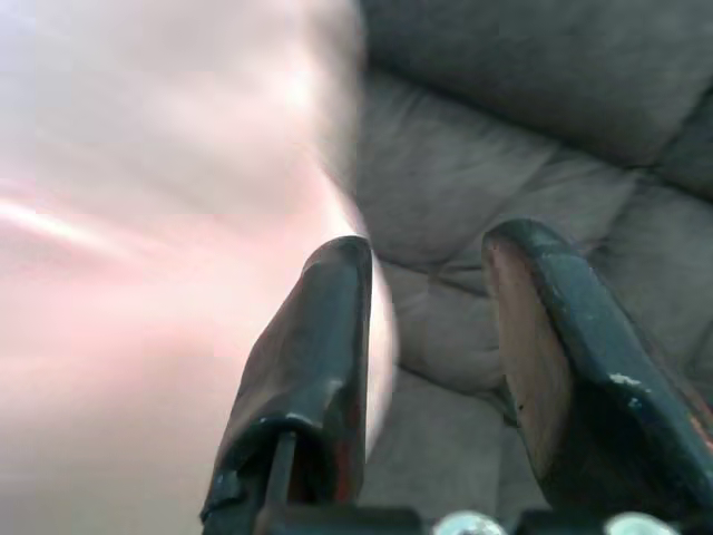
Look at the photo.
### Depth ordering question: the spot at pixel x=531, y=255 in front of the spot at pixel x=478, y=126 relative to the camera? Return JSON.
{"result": true}

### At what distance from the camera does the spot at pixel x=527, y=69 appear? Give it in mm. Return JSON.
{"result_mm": 443}

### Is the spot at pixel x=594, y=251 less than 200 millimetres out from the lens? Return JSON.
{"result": false}

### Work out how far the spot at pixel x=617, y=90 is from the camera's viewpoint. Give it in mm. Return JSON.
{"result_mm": 435}

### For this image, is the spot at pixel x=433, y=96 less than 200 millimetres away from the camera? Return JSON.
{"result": false}

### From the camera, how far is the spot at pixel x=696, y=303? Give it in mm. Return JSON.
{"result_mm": 483}

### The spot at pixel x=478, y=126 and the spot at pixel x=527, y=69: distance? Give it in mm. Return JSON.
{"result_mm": 72}

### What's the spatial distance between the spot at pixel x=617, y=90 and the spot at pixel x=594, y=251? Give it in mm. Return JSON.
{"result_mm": 172}

